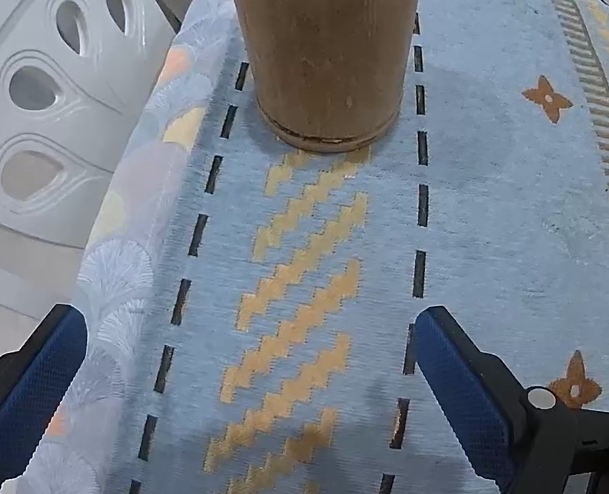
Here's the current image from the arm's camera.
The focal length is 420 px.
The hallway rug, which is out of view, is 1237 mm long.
**Question:** How far is the spot at (x=121, y=196) away from the spot at (x=320, y=170), in inches? A rough figure will do. Return JSON.
**Answer:** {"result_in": 5}

**Question:** Estimate depth: the spot at (x=515, y=337). Give it in inches. A rough figure will do. Return JSON.
**Answer:** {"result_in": 8}

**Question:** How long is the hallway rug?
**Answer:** 1237 mm

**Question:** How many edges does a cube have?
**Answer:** A cube has 12 edges.

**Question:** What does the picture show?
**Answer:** A brown wooden cylindrical container stands on a patterned blue cloth, with a white plastic chair beside it and two gripper fingers at the edges.

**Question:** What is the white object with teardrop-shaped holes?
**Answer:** A plastic chair

**Question:** Camera-wise, the cup at (x=322, y=27) or the spot at (x=320, y=170), which is closer? Return JSON.
**Answer:** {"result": "cup at (x=322, y=27)"}

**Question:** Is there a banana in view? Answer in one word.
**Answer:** No

**Question:** Roughly how far is the cup at (x=322, y=27) from the spot at (x=131, y=165) in the actual scene, in inches? A rough figure will do. Return JSON.
**Answer:** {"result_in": 7}

